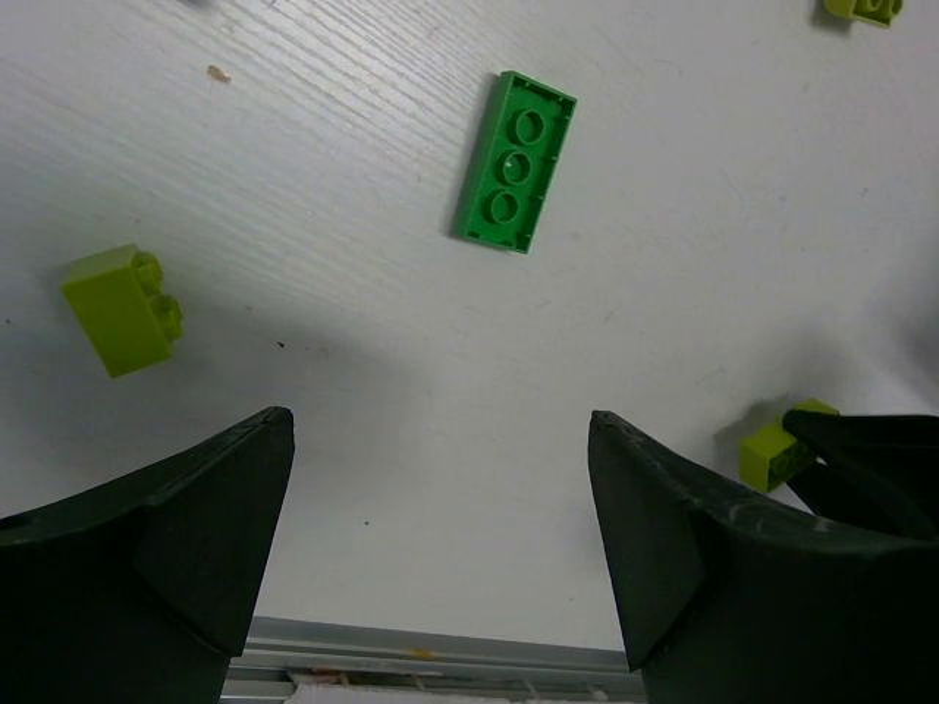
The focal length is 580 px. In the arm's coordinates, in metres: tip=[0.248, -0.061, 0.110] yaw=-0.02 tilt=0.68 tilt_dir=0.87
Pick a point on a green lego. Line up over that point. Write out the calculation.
Green lego: at (132, 321)
Spot straight below the gripper: (336, 318)
Error right in the picture ≈ -0.069 m
Error up in the picture ≈ 0.018 m
Picture right, in the arm's axes = (cos(yaw), sin(yaw)) = (cos(-0.02), sin(-0.02)) = (1.000, -0.020)
Picture up, in the arm's axes = (-sin(yaw), cos(yaw)) = (0.020, 1.000)
Move = error right × picture right + error up × picture up = -0.069 × (1.000, -0.020) + 0.018 × (0.020, 1.000) = (-0.069, 0.019) m
New position = tip + move = (0.248, -0.061) + (-0.069, 0.019) = (0.179, -0.042) m
Distance to move = √((-0.069)² + 0.019²) = 0.072 m
Lined up already (within 0.02 m)? 0.072 ≥ 0.02, so no
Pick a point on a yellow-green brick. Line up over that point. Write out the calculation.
Yellow-green brick: at (773, 455)
Spot straight below the gripper: (336, 318)
Error right in the picture ≈ 0.243 m
Error up in the picture ≈ -0.108 m
Picture right, in the arm's axes = (cos(yaw), sin(yaw)) = (cos(-0.02), sin(-0.02)) = (1.000, -0.020)
Picture up, in the arm's axes = (-sin(yaw), cos(yaw)) = (0.020, 1.000)
Move = error right × picture right + error up × picture up = 0.243 × (1.000, -0.020) + (-0.108) × (0.020, 1.000) = (0.241, -0.113) m
New position = tip + move = (0.248, -0.061) + (0.241, -0.113) = (0.489, -0.174) m
Distance to move = √(0.241² + (-0.113)²) = 0.266 m
Lined up already (within 0.02 m)? 0.266 ≥ 0.02, so no
